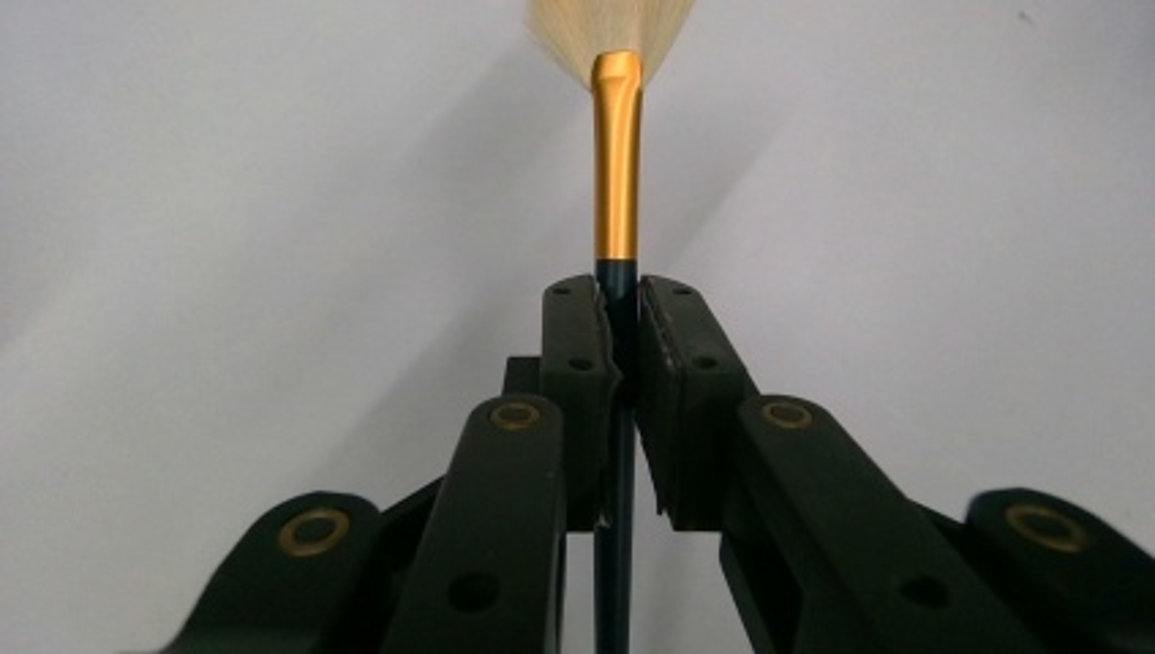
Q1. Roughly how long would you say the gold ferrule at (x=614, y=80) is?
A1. Probably 0.031 metres.

